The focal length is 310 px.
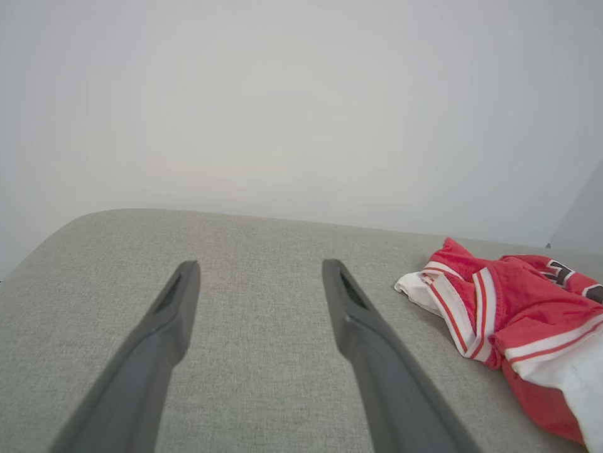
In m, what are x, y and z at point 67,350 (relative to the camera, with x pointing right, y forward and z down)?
(-0.192, 0.229, 0.103)

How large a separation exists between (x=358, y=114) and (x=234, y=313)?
403mm

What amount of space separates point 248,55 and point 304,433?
478 mm

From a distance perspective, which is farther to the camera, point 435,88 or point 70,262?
point 435,88

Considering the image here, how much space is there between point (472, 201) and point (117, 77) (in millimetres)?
704

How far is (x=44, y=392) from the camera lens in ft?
0.660

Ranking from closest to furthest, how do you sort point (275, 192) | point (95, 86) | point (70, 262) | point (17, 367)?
point (17, 367), point (70, 262), point (95, 86), point (275, 192)

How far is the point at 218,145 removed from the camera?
0.525 metres

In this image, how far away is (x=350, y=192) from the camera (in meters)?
0.615

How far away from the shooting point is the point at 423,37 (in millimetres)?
480

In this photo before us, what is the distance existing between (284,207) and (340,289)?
0.525 m

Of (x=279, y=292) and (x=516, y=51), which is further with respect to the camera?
(x=516, y=51)

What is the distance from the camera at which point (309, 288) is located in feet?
1.043

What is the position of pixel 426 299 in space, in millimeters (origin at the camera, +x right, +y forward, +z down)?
(125, 328, 73)

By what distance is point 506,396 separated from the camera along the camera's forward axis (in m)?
0.253

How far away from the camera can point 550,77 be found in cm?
54.7

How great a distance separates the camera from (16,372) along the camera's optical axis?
0.208 m
